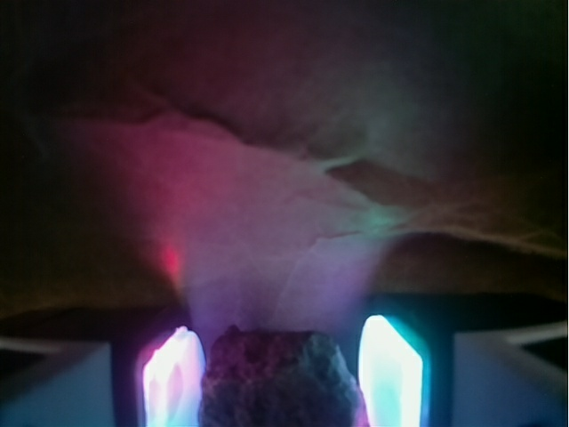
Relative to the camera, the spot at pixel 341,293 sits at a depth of 3.4 inches.
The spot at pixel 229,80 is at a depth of 3.0 inches.
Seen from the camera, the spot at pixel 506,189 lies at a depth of 3.4 inches.
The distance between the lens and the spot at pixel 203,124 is 3.1 inches.
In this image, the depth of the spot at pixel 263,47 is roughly 2.9 inches.
